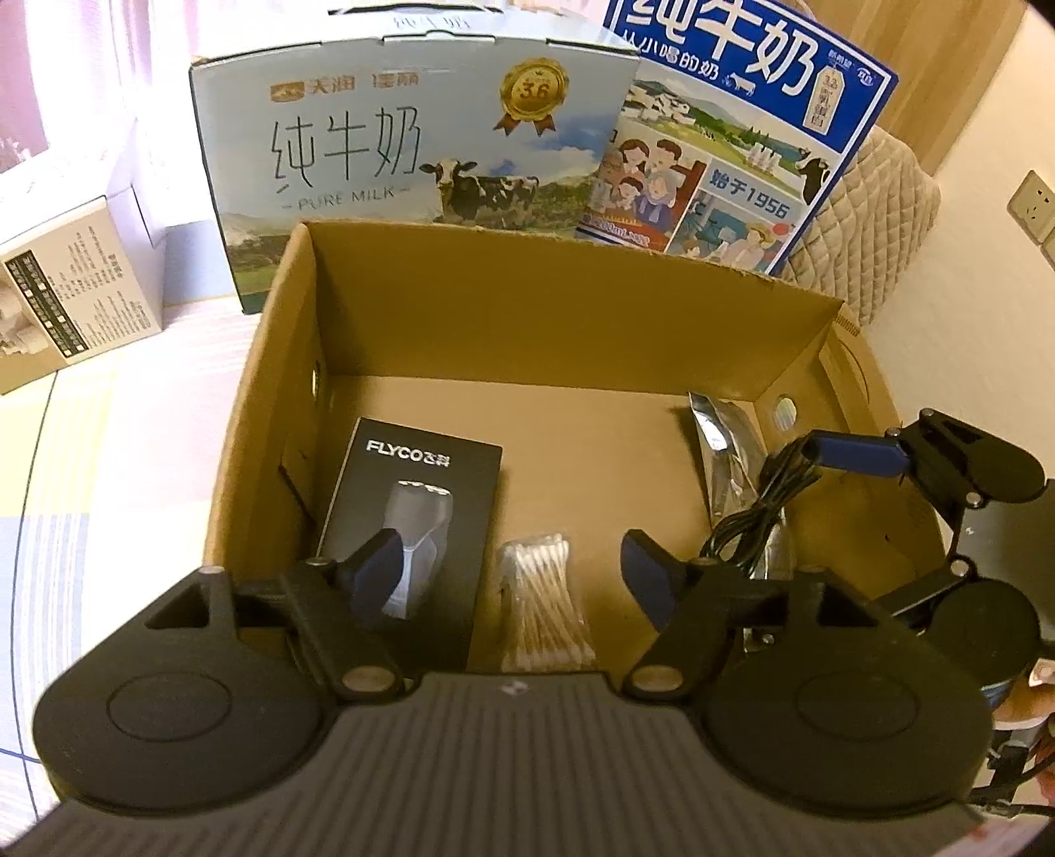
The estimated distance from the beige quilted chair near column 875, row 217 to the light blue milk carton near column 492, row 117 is 583 millimetres.
